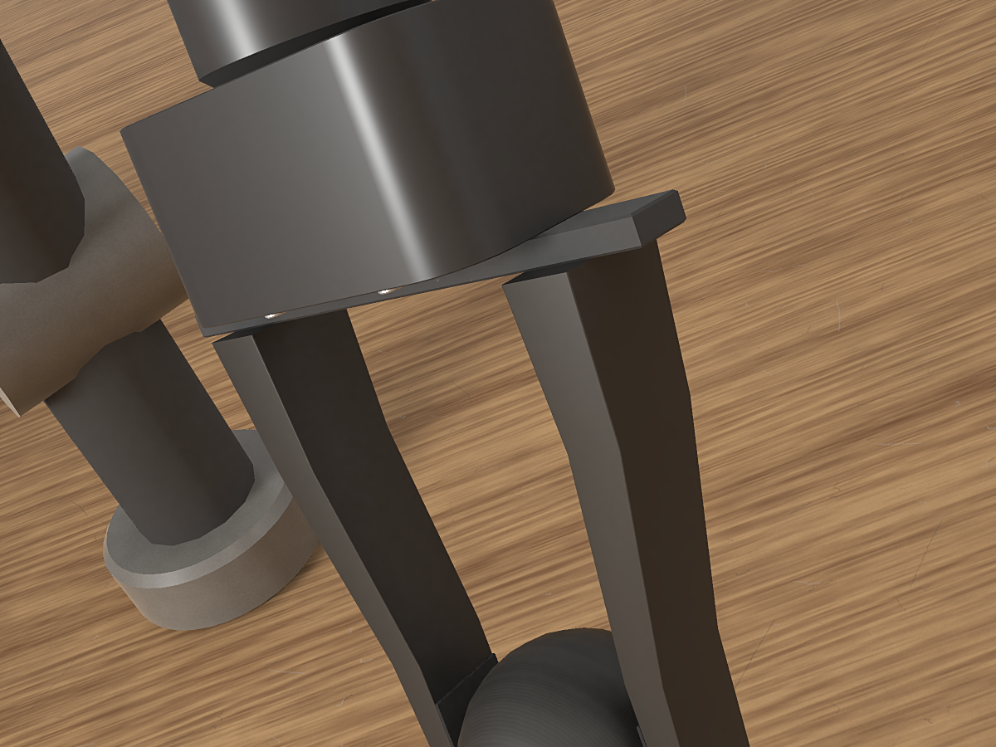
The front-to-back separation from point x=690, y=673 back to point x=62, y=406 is 24.0 cm.
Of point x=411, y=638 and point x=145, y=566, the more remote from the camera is point x=145, y=566.
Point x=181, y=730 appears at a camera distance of 49.9 cm.
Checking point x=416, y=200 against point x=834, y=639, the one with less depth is point x=416, y=200.
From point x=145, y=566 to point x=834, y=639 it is 27.7 cm.
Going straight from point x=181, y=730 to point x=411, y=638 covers 24.7 cm.
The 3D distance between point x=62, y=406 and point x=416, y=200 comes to 32.1 cm.
